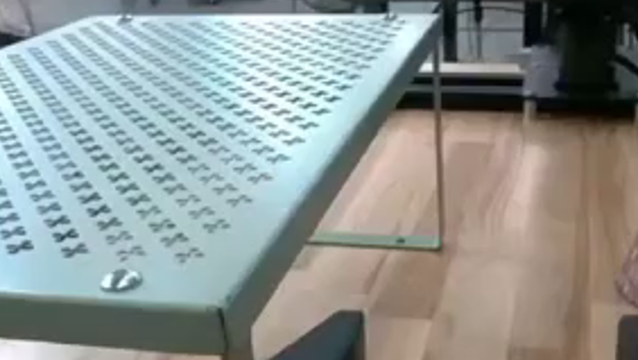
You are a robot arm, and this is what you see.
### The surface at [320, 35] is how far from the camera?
0.413 metres

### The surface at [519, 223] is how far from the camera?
0.510 metres

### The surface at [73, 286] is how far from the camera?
0.181 metres

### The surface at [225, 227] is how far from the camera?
0.201 metres

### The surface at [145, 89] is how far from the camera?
0.337 metres

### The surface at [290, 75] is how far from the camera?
0.337 metres

